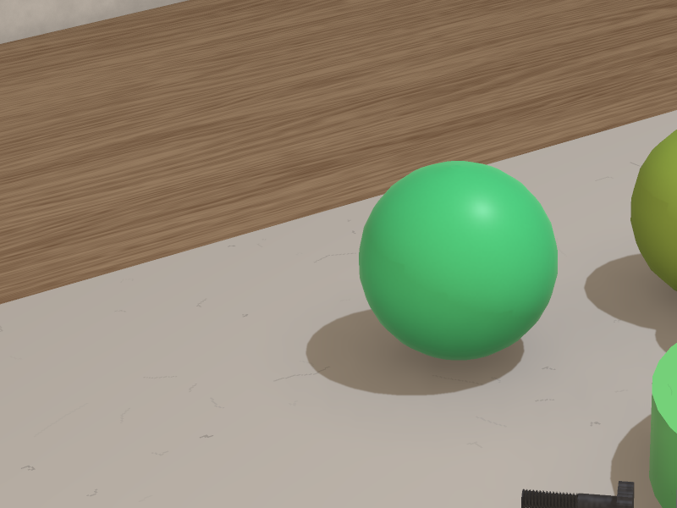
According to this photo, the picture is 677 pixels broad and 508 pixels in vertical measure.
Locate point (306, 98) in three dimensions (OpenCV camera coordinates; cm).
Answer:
(-6.1, -29.6, 311.1)

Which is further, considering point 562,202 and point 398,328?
point 562,202

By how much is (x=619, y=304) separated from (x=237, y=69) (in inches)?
111.97

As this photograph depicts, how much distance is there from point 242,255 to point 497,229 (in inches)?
5.18

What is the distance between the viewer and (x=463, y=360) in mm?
471

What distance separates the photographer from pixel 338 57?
131.90 inches

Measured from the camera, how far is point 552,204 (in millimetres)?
576

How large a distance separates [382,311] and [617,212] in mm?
143

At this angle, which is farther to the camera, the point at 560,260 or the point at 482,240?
the point at 560,260

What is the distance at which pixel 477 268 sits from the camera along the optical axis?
0.438 meters

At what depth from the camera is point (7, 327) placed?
50.5cm

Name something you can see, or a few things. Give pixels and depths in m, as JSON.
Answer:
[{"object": "ball", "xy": [458, 260], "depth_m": 0.438}]

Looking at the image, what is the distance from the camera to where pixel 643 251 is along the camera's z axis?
490 mm

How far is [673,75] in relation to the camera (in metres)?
3.134

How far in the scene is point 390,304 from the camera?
0.449 metres

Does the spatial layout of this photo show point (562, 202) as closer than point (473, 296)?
No

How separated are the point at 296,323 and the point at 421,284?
0.225 ft

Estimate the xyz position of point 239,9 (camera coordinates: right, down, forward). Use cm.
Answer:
(-22.5, -55.8, 372.8)
